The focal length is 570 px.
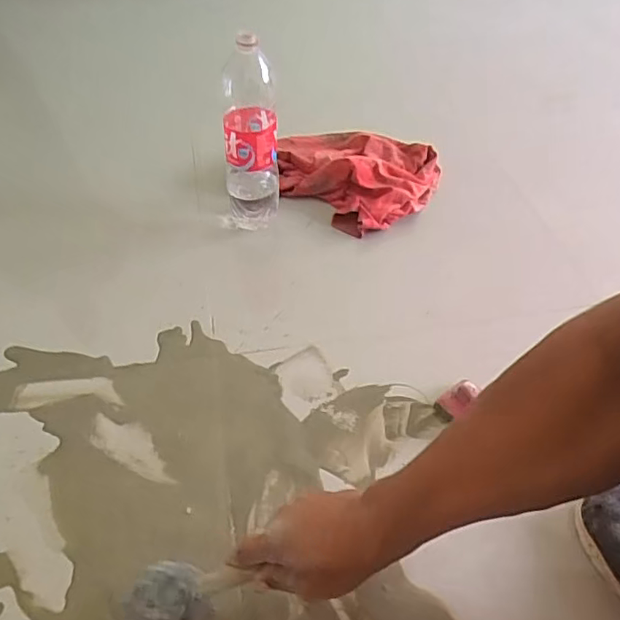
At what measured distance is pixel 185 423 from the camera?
2.344ft

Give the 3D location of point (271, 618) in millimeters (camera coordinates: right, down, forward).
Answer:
(-38, 307, 570)

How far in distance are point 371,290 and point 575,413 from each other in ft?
1.92

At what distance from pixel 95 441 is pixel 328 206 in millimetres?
559

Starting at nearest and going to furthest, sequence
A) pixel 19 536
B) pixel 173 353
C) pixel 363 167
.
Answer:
pixel 19 536
pixel 173 353
pixel 363 167

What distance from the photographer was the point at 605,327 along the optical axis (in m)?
0.35

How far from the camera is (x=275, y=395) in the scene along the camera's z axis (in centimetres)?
75.3

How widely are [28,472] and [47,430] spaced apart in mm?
55

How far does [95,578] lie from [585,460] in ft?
1.62

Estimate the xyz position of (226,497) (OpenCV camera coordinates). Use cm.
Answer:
(-9.6, 21.6, 65.7)

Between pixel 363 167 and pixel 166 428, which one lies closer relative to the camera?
pixel 166 428

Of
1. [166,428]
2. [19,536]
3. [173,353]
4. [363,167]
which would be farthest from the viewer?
[363,167]

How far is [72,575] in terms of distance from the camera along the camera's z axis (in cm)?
59.3

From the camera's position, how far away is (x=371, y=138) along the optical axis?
42.08 inches

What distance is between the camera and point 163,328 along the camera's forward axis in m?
0.82

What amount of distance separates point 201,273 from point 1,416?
34.3 cm

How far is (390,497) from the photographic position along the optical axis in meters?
0.45

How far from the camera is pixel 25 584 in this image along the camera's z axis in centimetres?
58.5

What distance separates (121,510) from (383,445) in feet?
1.03

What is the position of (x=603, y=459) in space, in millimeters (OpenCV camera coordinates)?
(188, 96, 366)

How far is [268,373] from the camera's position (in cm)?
77.5

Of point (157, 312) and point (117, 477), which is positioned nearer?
point (117, 477)

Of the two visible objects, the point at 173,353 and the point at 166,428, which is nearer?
the point at 166,428
